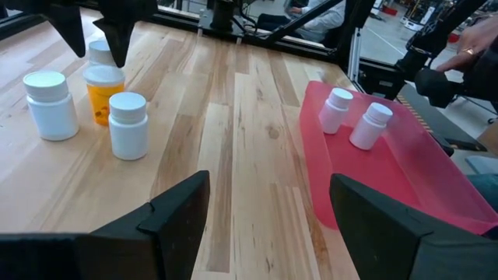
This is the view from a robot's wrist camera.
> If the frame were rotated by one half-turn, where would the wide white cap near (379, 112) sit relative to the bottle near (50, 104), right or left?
left
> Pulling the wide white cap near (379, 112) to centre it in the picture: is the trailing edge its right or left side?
right
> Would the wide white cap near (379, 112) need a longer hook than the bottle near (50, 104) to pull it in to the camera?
yes
